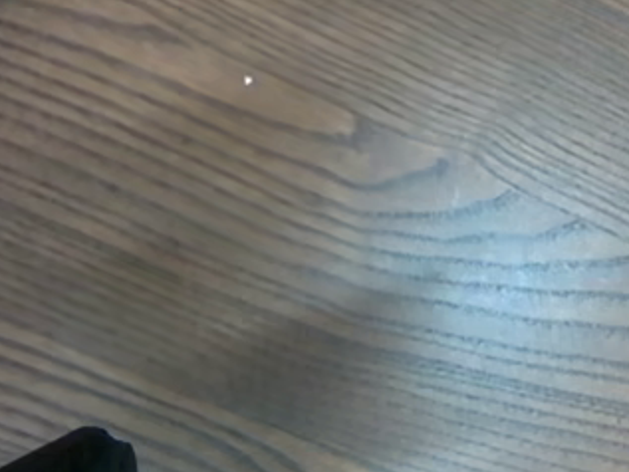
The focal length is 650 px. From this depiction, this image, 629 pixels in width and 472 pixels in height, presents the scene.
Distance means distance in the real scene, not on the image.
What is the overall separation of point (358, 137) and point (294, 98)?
2.9 cm

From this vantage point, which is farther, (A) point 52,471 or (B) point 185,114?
(B) point 185,114

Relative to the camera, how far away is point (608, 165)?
254 millimetres

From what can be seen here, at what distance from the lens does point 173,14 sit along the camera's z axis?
0.262m

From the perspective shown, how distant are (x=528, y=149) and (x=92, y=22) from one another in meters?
0.176

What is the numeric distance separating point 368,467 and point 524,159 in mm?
138

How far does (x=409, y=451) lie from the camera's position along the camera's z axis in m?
0.250

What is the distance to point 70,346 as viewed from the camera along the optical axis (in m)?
0.256

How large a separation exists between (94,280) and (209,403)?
0.062 meters

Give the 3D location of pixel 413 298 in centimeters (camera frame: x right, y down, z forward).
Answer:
(4.0, 2.5, 25.3)

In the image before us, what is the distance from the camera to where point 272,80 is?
260 millimetres

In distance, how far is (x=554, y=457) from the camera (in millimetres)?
248

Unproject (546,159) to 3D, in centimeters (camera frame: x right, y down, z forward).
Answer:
(9.6, -3.2, 25.5)

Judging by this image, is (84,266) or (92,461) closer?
(92,461)

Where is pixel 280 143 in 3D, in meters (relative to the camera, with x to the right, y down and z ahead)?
(-0.012, -0.036, 0.258)

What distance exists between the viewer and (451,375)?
251 millimetres

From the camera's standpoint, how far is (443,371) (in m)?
0.252

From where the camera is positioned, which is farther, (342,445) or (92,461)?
(342,445)

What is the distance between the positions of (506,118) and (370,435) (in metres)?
0.139

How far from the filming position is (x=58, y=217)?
0.849 ft

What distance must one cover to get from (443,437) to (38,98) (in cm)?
20.1
